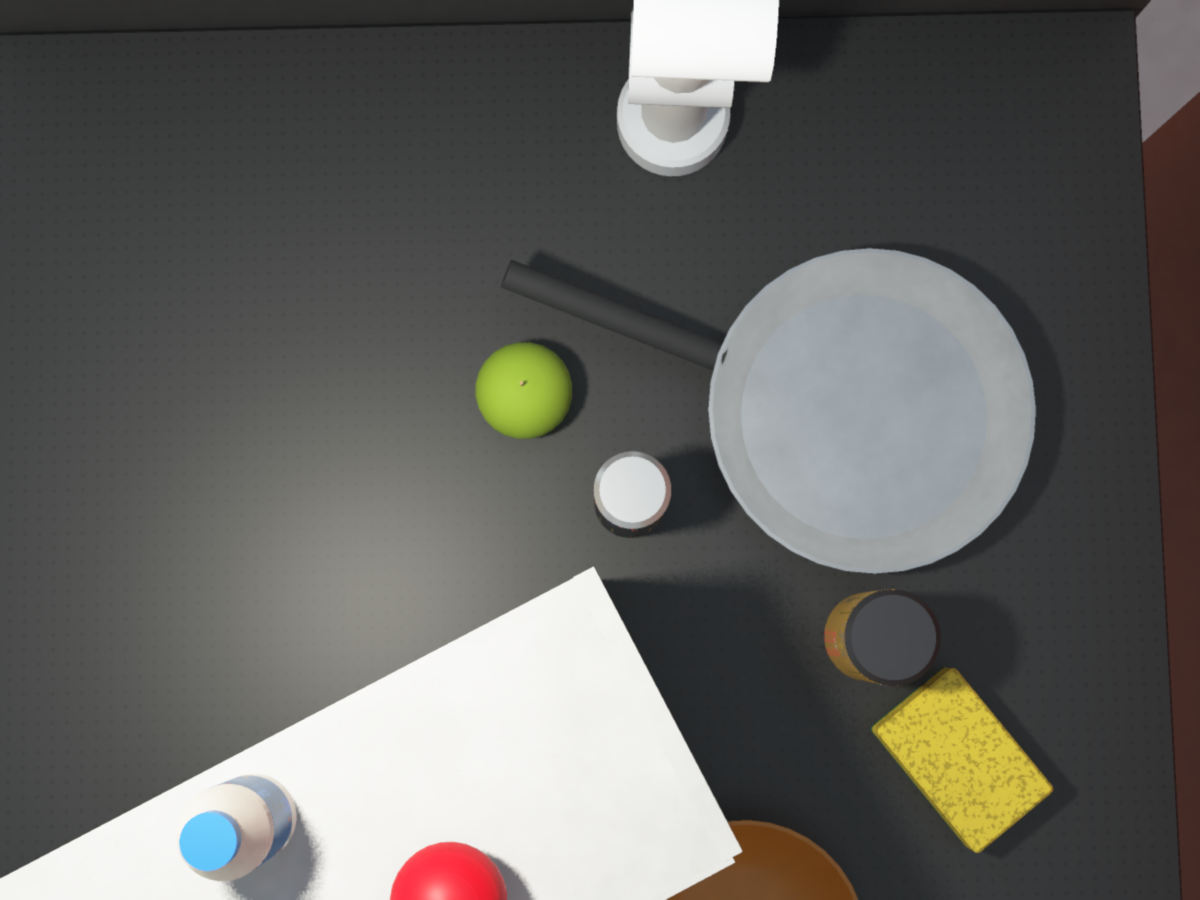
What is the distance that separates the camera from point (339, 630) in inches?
53.65

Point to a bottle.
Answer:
[235, 826]

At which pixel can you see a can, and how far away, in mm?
(883, 637), 1241 mm

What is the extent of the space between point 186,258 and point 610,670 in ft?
1.729

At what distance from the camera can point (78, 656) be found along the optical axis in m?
1.361

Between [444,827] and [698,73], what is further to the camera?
[444,827]

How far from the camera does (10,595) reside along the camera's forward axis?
1365 mm

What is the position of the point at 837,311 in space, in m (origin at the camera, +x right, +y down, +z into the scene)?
(0.181, -0.105, 1.382)

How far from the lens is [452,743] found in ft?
3.529

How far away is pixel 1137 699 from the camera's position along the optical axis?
135.7 cm

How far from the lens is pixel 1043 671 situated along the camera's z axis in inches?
53.52

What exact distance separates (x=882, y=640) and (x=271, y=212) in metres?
0.565

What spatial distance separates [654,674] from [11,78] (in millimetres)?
674

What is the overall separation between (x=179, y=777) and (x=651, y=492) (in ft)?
1.392

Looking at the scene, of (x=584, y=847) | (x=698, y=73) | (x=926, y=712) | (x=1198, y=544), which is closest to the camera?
(x=698, y=73)

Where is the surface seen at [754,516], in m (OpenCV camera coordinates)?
(0.113, 0.049, 1.326)

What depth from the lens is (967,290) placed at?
1346 millimetres

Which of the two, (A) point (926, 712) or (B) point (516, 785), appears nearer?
(B) point (516, 785)

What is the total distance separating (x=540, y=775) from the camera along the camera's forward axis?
1.074m
